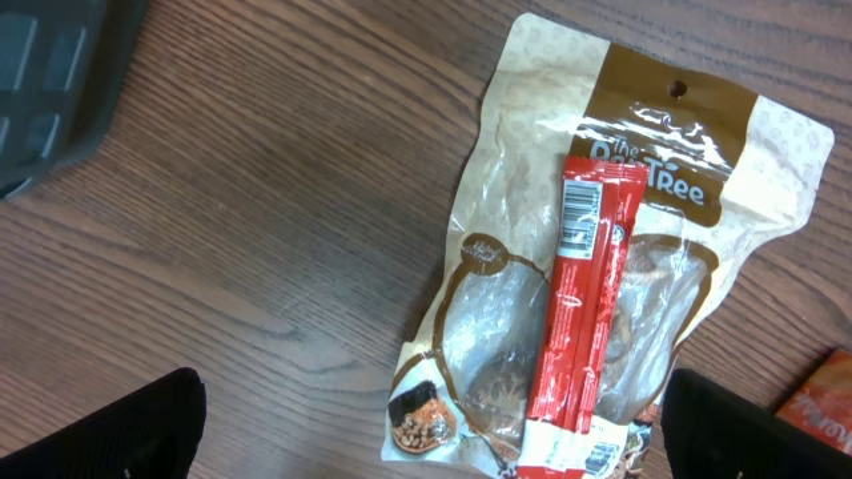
Width-wise, the barcode at (581, 197) comes in at 15 mm.
In the real world, the longest dimension of the barcode at (581, 197) is about 32 mm.
The distance between the lens and the red stick pack at (605, 185) is 177 mm.
Between the barcode at (581, 197) and the red stick pack at (605, 185), the distance is 11 mm.
In camera coordinates, the snack pouch at (587, 100) has a depth of 186 mm.
The barcode at (581, 197) lies at roughly 178 mm from the camera.
